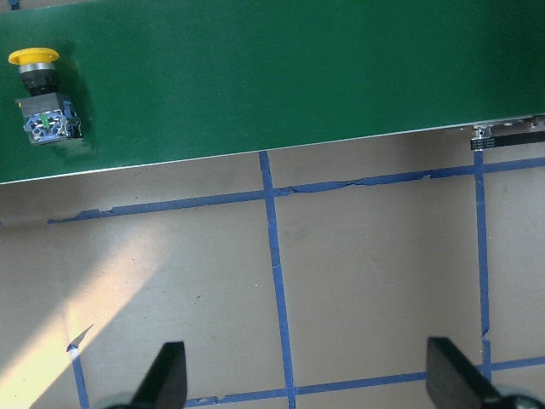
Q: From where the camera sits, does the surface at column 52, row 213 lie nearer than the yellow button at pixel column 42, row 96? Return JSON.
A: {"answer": false}
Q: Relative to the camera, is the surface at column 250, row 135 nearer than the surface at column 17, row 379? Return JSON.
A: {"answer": true}
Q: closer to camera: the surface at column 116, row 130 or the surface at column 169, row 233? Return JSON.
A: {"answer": "surface at column 116, row 130"}
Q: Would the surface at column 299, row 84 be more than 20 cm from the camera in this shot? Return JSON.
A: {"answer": true}
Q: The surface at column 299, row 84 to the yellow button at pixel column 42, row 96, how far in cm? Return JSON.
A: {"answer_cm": 22.2}
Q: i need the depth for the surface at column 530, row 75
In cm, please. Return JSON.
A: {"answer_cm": 35.7}
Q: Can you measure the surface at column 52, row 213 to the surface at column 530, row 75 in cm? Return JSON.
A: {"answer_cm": 50.2}
